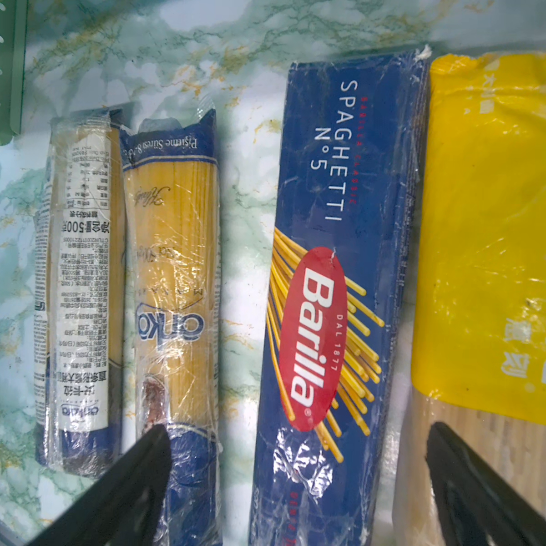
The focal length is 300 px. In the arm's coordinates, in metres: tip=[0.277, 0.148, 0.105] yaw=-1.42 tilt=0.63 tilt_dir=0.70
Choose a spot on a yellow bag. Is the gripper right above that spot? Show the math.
Yellow bag: at (532, 116)
Going straight down, the gripper lands at: (335, 385)
Gap right in the image ≈ 0.085 m
Gap up in the image ≈ 0.112 m
Image right, in the arm's axes = (cos(yaw), sin(yaw)) = (cos(-1.42), sin(-1.42)) = (0.150, -0.989)
Image up, in the arm's axes = (-sin(yaw), cos(yaw)) = (0.989, 0.150)
Move = gap right × image right + gap up × image up = 0.085 × (0.150, -0.989) + 0.112 × (0.989, 0.150) = (0.124, -0.067) m
New position = tip + move = (0.277, 0.148) + (0.124, -0.067) = (0.401, 0.081) m
Length of the move = √(0.124² + (-0.067)²) = 0.141 m
Lined up (within 0.02 m)? 0.141 ≥ 0.02, so no
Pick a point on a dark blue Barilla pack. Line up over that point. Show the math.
Dark blue Barilla pack: at (356, 105)
Going straight down, the gripper lands at: (335, 385)
Gap right in the image ≈ 0.011 m
Gap up in the image ≈ 0.129 m
Image right, in the arm's axes = (cos(yaw), sin(yaw)) = (cos(-1.42), sin(-1.42)) = (0.150, -0.989)
Image up, in the arm's axes = (-sin(yaw), cos(yaw)) = (0.989, 0.150)
Move = gap right × image right + gap up × image up = 0.011 × (0.150, -0.989) + 0.129 × (0.989, 0.150) = (0.129, 0.008) m
New position = tip + move = (0.277, 0.148) + (0.129, 0.008) = (0.406, 0.156) m
Length of the move = √(0.129² + 0.008²) = 0.129 m
Lined up before moving (within 0.02 m)? 0.129 ≥ 0.02, so no
